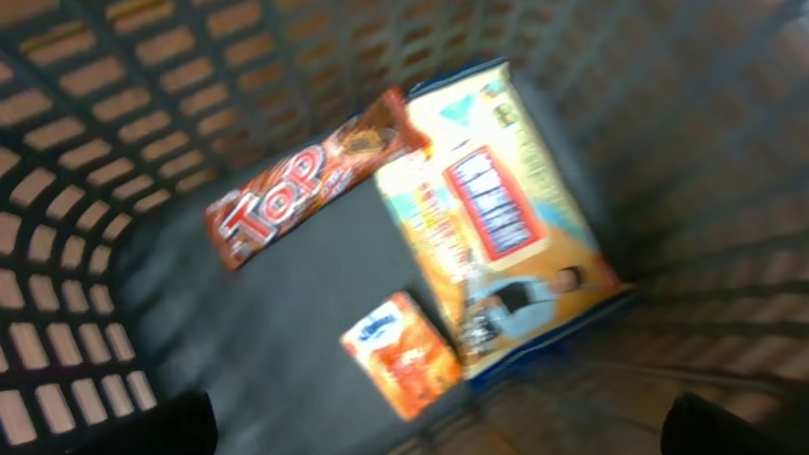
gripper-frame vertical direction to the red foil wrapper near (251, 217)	down
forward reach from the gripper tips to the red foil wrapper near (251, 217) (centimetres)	25.2
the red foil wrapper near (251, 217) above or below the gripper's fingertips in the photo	above
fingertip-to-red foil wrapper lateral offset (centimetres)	13.8 to the left
